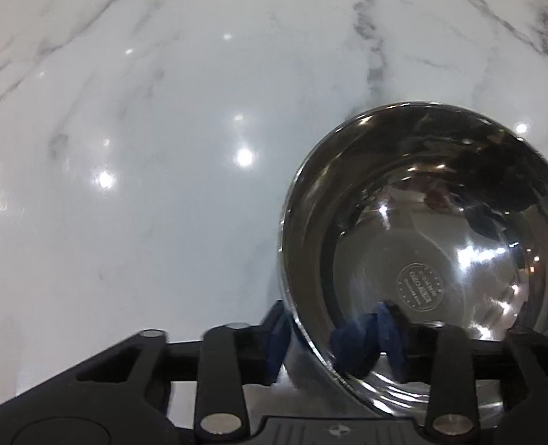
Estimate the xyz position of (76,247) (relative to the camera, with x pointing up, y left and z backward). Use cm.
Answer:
(-1.3, 10.6, -19.1)

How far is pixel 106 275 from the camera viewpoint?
18.5cm

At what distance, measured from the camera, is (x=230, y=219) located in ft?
0.655

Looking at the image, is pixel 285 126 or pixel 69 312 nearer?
pixel 69 312

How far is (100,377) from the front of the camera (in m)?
0.080

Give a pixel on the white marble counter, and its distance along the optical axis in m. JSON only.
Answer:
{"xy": [144, 102], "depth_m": 0.231}

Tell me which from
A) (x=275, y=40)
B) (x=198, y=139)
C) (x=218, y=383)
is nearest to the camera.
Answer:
(x=218, y=383)

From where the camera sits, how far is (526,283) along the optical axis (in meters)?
0.155

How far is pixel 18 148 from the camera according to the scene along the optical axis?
216 millimetres

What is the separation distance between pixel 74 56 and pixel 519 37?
1.251ft

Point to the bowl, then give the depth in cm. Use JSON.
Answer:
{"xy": [440, 244], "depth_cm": 17.3}

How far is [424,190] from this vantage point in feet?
0.556

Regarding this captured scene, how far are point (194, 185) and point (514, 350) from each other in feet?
0.562

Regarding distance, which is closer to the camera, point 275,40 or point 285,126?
point 285,126

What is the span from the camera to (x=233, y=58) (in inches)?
9.78

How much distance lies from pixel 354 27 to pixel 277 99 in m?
0.099

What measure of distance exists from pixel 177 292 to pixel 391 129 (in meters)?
0.121

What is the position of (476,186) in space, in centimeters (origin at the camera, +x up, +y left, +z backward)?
(1.7, -9.3, -16.4)

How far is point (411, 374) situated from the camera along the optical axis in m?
0.092
